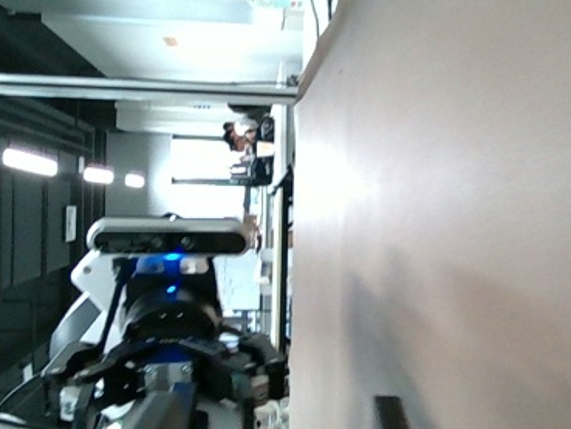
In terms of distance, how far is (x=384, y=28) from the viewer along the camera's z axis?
0.494 meters

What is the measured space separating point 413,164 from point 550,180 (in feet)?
0.614

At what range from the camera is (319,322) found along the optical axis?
920 mm

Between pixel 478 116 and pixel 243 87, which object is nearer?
pixel 478 116

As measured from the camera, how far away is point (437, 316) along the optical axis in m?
0.342

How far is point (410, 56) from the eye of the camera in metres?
0.404

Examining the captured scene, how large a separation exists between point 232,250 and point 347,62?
1.086ft

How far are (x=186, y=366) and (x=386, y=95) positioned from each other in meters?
0.261

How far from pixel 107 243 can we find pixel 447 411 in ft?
0.865

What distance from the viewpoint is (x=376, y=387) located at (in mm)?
506

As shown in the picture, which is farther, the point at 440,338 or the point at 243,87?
the point at 243,87

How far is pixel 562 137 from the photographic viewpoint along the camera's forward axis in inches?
7.87

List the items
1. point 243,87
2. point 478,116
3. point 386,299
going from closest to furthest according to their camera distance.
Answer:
1. point 478,116
2. point 386,299
3. point 243,87

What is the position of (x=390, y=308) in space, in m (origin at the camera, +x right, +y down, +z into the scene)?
(0.082, 0.073, 0.460)

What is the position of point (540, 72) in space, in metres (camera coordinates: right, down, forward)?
(0.095, -0.053, 0.216)

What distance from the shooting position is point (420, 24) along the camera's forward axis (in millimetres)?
383

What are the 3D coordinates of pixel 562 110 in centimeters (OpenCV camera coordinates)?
(9.5, -3.6, 20.0)

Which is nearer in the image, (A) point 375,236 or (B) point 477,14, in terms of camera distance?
(B) point 477,14

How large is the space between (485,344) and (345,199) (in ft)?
1.386

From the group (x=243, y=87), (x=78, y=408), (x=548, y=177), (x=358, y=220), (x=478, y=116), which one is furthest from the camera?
(x=243, y=87)

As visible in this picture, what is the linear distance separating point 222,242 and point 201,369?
0.105 m

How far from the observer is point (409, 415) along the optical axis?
400 millimetres

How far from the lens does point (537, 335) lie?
217 mm
